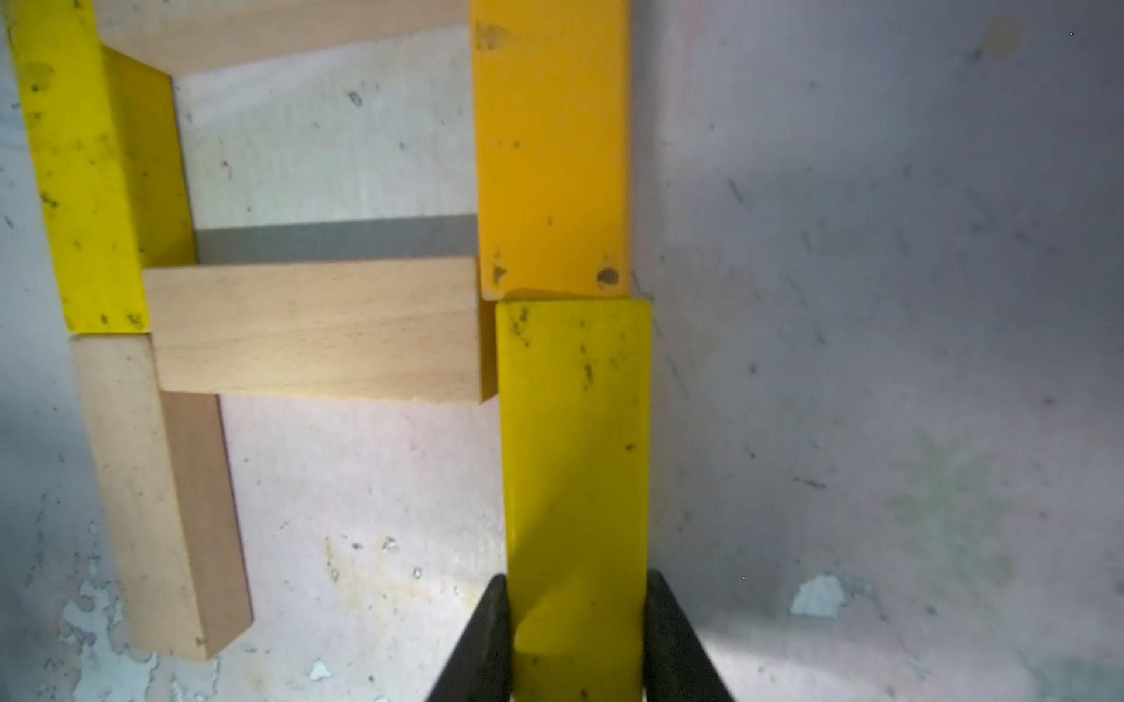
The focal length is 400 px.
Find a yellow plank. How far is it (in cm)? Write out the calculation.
Pixel: (575, 439)
Edge pixels: (504, 500), (648, 500)
Apparent span = 648 - 504 = 144 px
Real span ≈ 2.8 cm
Distance = focal length × real span / apparent span = 400 × 2.8 / 144 = 7.8 cm
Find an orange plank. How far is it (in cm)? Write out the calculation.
Pixel: (551, 139)
Edge pixels: (475, 150), (629, 150)
Apparent span = 629 - 475 = 154 px
Real span ≈ 2.9 cm
Distance = focal length × real span / apparent span = 400 × 2.9 / 154 = 7.5 cm
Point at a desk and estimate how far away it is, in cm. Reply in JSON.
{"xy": [852, 305], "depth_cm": 8.1}
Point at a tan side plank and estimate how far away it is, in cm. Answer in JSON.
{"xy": [158, 498], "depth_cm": 11.1}
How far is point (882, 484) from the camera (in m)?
0.084
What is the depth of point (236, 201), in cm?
10.8
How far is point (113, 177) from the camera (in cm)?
9.7
